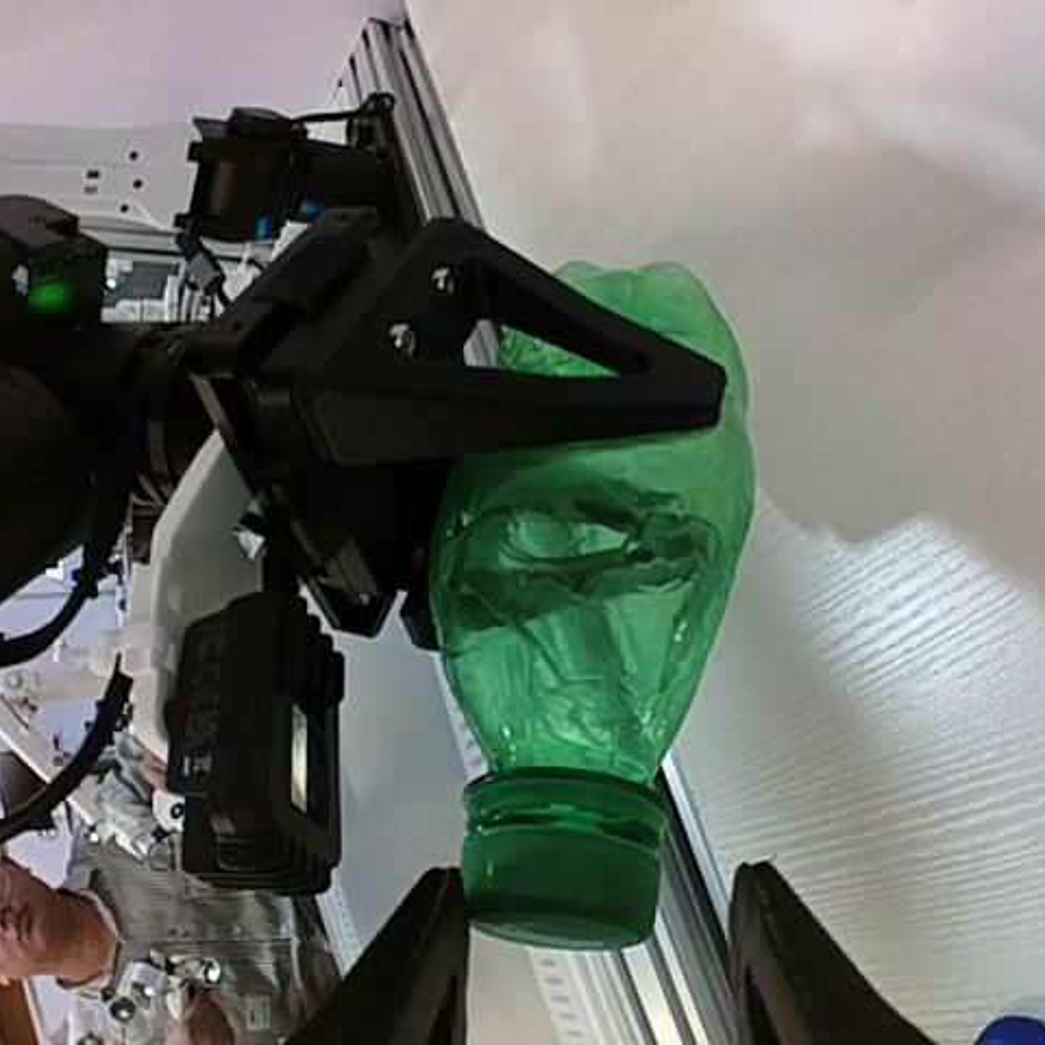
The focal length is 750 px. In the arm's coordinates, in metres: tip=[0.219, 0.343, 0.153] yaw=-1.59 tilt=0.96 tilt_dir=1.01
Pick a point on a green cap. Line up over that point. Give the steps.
Green cap: pixel (564, 839)
Where the gripper would land: (598, 902)
Gap right in the picture ≈ -0.002 m
Gap up in the picture ≈ 0.010 m
Picture right, in the arm's axes = (cos(yaw), sin(yaw)) = (cos(-1.59), sin(-1.59)) = (-0.019, -1.000)
Picture up, in the arm's axes = (-sin(yaw), cos(yaw)) = (1.000, -0.019)
Move = gap right × picture right + gap up × picture up = -0.002 × (-0.019, -1.000) + 0.010 × (1.000, -0.019) = (0.010, 0.002) m
New position = tip + move = (0.219, 0.343) + (0.010, 0.002) = (0.229, 0.345) m
Length of the move = √(0.010² + 0.002²) = 0.010 m
Lined up already (within 0.02 m)? 0.010 < 0.02, so yes
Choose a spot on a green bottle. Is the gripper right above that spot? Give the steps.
Green bottle: pixel (582, 560)
Where the gripper would land: (598, 902)
Gap right in the picture ≈ -0.025 m
Gap up in the picture ≈ 0.046 m
Picture right, in the arm's axes = (cos(yaw), sin(yaw)) = (cos(-1.59), sin(-1.59)) = (-0.019, -1.000)
Picture up, in the arm's axes = (-sin(yaw), cos(yaw)) = (1.000, -0.019)
Move = gap right × picture right + gap up × picture up = -0.025 × (-0.019, -1.000) + 0.046 × (1.000, -0.019) = (0.046, 0.024) m
New position = tip + move = (0.219, 0.343) + (0.046, 0.024) = (0.265, 0.367) m
Length of the move = √(0.046² + 0.024²) = 0.052 m
Lined up (within 0.02 m)? 0.052 ≥ 0.02, so no
